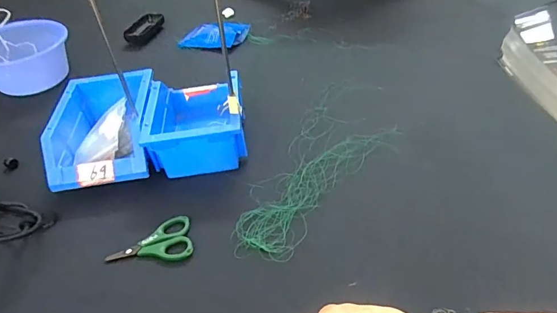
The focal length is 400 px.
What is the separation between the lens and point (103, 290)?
43.0 cm

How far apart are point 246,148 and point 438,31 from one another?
47.9 centimetres

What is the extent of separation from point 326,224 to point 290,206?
2.03 inches

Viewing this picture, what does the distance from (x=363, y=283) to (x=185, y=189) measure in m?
0.255

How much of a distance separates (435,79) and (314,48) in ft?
0.786

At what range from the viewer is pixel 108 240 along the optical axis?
0.484 m

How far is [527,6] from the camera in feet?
2.552

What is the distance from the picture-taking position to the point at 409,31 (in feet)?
2.619

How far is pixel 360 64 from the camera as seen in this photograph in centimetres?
72.7

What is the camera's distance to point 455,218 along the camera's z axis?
1.603ft

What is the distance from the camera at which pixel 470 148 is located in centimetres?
55.5

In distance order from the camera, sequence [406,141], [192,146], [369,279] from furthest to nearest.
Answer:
[406,141] > [192,146] > [369,279]

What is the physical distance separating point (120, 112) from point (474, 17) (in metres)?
0.682

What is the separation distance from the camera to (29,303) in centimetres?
43.5

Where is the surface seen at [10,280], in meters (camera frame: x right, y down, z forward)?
(-0.300, 0.140, 0.456)

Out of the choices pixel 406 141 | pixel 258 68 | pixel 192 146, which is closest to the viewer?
pixel 192 146

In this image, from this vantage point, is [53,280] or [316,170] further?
[316,170]

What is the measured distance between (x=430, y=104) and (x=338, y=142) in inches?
6.75

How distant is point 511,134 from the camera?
555 mm

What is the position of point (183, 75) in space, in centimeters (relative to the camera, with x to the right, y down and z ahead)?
(-18.3, -15.5, 79.2)

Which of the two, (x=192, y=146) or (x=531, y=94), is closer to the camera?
(x=192, y=146)

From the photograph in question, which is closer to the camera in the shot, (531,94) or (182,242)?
(182,242)

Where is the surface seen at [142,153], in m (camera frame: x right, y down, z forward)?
(-0.171, -0.003, 0.515)
